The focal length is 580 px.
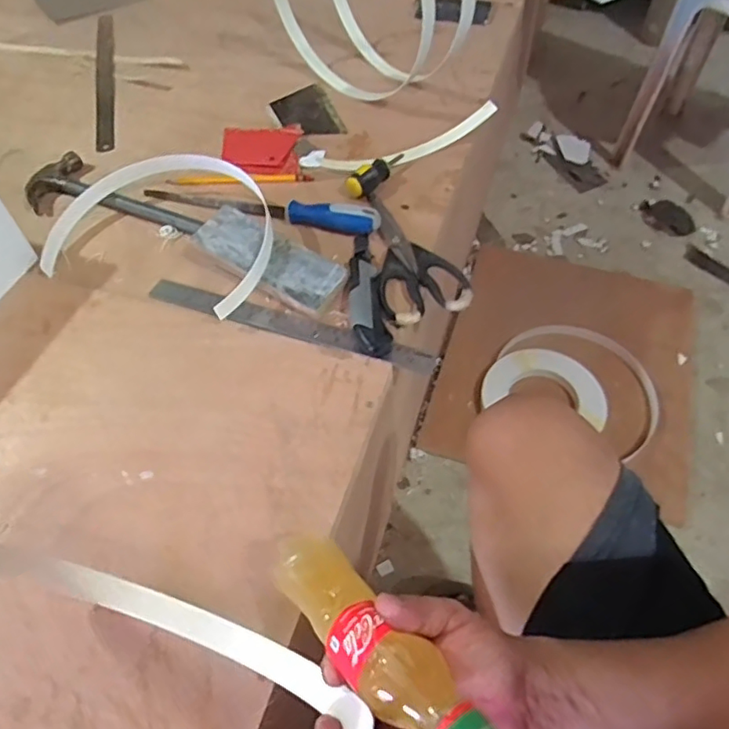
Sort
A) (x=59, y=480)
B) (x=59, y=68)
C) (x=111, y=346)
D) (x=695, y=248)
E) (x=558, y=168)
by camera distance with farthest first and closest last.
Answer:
(x=558, y=168), (x=695, y=248), (x=59, y=68), (x=111, y=346), (x=59, y=480)

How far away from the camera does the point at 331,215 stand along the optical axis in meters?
0.688

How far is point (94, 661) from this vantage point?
44.0 cm

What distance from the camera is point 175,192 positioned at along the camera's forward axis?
738mm

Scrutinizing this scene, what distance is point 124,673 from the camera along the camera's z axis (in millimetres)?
435

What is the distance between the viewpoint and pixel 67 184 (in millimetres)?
737

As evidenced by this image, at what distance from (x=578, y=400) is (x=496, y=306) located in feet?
0.780

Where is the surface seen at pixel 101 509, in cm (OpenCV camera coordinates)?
(-23.0, 12.6, 50.7)

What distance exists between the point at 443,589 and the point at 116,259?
0.617m

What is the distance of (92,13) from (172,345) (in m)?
0.799

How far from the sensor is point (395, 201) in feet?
2.375

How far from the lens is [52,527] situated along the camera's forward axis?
1.633ft

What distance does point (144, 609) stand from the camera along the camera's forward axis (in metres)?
0.453

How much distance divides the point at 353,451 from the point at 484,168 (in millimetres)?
958

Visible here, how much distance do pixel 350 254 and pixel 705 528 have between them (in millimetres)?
677

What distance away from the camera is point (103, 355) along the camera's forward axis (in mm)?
600

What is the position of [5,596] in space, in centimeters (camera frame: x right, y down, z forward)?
(-28.8, 18.6, 46.7)

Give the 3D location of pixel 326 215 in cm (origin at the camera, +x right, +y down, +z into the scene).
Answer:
(-4.5, -17.7, 69.0)

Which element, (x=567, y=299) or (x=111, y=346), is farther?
(x=567, y=299)

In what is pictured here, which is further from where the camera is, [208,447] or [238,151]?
[238,151]

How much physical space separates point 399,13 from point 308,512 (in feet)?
2.938

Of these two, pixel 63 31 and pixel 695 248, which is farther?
pixel 695 248

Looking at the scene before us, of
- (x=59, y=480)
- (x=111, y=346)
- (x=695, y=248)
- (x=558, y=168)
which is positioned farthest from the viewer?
(x=558, y=168)
